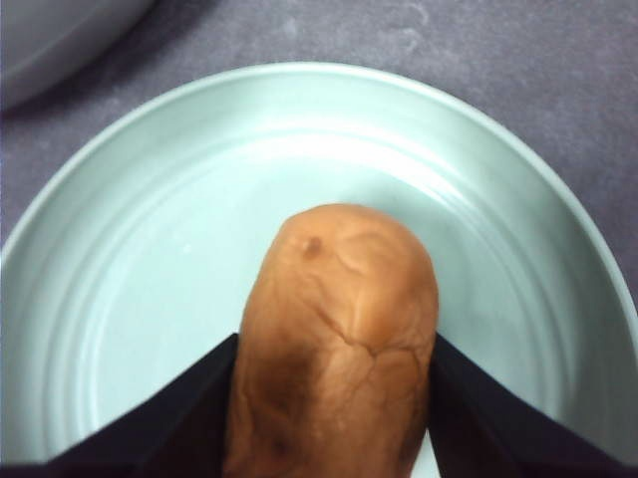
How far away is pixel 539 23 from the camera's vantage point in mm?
175

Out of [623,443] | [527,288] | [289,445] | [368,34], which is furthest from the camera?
[368,34]

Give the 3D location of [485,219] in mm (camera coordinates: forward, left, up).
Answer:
(149, -52, 6)

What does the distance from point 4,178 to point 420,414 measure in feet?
0.617

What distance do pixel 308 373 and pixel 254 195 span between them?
0.089 m

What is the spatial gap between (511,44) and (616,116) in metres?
0.047

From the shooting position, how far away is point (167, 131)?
15.9 centimetres

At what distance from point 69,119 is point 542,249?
19.0cm

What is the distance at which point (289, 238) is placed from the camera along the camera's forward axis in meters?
0.109

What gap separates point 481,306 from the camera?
0.148 metres

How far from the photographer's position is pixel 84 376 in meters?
0.157

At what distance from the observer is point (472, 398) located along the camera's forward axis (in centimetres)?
8.8

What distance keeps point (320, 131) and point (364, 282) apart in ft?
0.266

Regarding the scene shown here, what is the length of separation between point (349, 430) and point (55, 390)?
11.7 centimetres

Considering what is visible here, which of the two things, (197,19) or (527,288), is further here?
(197,19)

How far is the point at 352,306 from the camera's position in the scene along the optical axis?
0.311ft

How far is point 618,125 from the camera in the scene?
0.531 feet

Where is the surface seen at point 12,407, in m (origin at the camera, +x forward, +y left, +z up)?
(0.145, 0.102, -0.055)

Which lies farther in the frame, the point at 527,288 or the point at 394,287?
the point at 527,288

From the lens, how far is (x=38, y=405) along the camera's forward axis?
0.492ft

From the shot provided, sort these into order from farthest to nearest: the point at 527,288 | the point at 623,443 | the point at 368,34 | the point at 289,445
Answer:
1. the point at 368,34
2. the point at 527,288
3. the point at 623,443
4. the point at 289,445

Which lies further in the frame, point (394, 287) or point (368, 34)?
point (368, 34)

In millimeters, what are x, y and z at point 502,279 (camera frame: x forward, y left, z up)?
(147, -57, -13)
